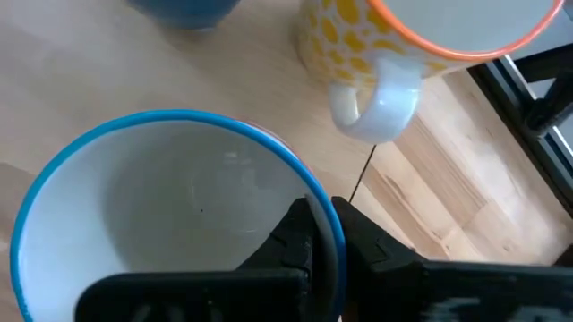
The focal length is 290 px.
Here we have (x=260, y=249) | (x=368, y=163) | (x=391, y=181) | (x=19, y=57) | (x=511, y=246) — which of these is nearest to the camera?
(x=260, y=249)

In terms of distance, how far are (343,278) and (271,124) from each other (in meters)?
0.13

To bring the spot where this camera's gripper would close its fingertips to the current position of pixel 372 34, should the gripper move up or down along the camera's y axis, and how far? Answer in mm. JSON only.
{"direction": "up", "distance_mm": 62}

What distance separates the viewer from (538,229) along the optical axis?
284mm

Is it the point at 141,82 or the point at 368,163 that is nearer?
the point at 141,82

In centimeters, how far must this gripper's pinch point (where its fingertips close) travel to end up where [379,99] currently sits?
4.8

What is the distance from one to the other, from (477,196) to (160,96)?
0.911ft

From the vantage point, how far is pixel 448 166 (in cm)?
26.0

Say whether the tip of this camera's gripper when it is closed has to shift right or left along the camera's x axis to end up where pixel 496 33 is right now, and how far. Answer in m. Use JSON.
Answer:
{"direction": "right", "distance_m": 0.060}

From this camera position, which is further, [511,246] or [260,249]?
[511,246]

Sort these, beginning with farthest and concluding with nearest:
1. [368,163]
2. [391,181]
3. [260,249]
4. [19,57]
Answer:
[391,181]
[368,163]
[19,57]
[260,249]

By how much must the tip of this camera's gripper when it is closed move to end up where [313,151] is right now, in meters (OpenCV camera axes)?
(0.005, -0.026, 0.082)

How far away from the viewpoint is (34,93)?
6.32 inches

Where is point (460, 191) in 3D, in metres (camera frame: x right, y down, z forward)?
(0.155, 0.027, 0.264)

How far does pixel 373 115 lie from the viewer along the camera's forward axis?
0.11 m

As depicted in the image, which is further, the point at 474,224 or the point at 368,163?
the point at 474,224

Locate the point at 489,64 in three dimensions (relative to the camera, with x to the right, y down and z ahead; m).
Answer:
(0.168, -0.083, 0.245)

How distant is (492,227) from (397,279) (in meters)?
0.29

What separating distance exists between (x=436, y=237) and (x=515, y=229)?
86mm

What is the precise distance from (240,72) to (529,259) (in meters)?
0.32

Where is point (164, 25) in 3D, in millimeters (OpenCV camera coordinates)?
(-75, -81, 171)

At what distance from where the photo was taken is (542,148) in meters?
0.26

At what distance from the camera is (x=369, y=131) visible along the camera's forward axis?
121 mm

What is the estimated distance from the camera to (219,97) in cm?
17.9

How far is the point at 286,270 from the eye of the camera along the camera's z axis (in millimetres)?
38

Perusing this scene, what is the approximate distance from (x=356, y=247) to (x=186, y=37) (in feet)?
0.53

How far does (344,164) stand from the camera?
0.20 metres
